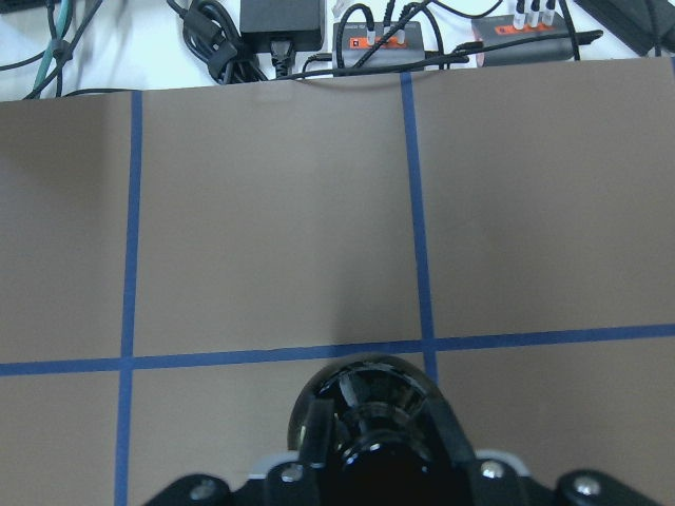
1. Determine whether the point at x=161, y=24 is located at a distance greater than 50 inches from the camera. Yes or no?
No.
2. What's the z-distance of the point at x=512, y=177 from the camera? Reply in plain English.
Around 16.2 inches.
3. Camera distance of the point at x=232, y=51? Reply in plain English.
Looks like 19.4 inches.
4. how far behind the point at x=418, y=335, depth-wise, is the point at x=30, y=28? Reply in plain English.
It's 5.9 inches deeper.
